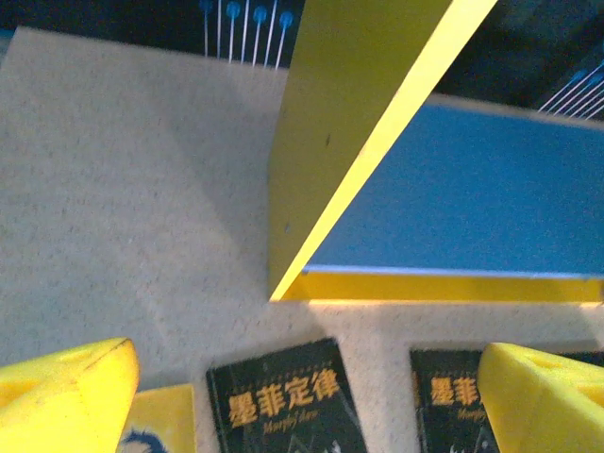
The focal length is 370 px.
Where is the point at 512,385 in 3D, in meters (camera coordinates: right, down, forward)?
(0.046, 0.035, 0.079)

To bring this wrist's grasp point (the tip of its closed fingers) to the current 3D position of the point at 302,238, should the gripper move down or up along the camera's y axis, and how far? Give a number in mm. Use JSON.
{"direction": "up", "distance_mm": 25}

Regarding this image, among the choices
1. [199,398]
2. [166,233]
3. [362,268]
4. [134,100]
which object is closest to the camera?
[362,268]

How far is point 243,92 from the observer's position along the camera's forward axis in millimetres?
551

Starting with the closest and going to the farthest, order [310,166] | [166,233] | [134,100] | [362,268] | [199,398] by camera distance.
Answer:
[310,166], [362,268], [199,398], [166,233], [134,100]

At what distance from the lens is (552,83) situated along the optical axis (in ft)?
2.06

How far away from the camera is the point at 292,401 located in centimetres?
38.4

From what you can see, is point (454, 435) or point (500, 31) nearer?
point (454, 435)

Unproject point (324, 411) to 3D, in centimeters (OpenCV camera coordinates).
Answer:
(2.3, 19.5, 38.6)

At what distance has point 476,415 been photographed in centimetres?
42.0

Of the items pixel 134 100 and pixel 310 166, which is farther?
pixel 134 100

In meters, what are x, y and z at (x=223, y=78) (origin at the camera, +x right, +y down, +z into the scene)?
(-0.119, -0.223, 0.554)

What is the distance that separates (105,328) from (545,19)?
27.64 inches

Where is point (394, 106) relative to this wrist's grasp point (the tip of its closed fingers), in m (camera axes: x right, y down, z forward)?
(0.033, -0.078, 0.040)

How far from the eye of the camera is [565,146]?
1.456 feet

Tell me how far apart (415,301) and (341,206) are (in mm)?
311

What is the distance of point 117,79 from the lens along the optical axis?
0.51 m

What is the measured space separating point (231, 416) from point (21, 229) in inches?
12.25

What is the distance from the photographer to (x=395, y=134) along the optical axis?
147 mm

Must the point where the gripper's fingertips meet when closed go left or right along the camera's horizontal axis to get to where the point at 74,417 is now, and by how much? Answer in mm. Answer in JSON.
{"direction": "left", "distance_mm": 45}

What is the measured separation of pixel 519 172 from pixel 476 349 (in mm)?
229

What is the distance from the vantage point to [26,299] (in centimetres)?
38.3

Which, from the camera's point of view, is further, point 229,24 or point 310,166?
point 229,24

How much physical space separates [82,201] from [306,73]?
31.7cm

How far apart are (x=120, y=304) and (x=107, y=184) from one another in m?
0.15

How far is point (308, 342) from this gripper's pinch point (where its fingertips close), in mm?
350

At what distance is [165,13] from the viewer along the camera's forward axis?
0.50 m
